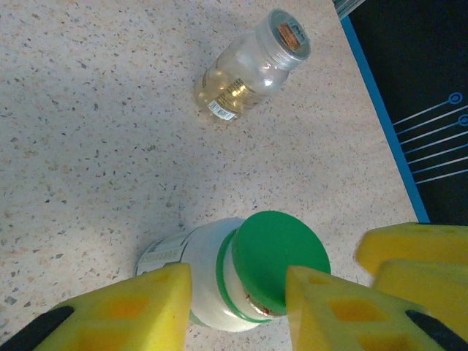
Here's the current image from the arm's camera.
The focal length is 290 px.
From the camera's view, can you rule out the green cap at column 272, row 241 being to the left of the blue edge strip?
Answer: no
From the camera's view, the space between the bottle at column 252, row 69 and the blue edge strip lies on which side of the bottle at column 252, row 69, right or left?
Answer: right
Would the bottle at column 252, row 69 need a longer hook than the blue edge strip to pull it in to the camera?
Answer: no
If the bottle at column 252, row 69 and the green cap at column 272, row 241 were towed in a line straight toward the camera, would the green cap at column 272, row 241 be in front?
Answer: yes
